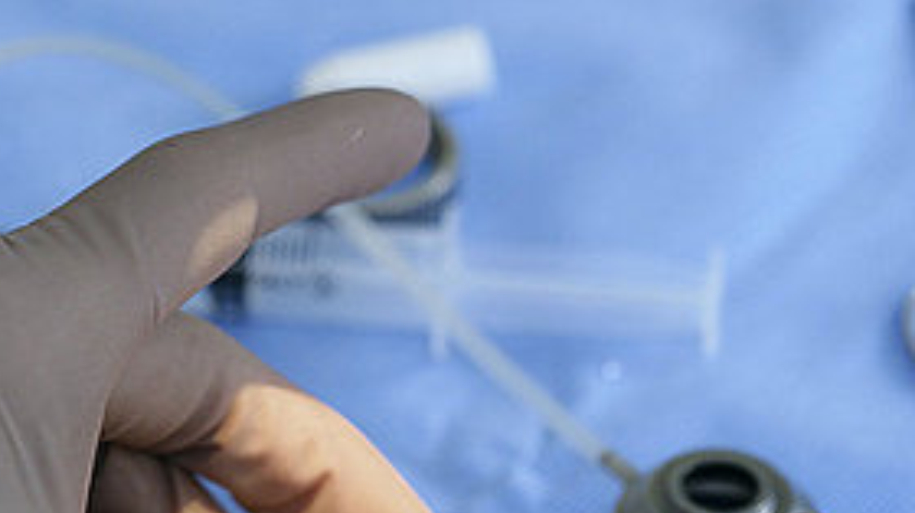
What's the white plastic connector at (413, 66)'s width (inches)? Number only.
0.5
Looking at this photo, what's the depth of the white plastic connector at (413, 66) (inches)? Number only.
24.8
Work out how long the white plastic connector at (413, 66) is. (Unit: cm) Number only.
3.9
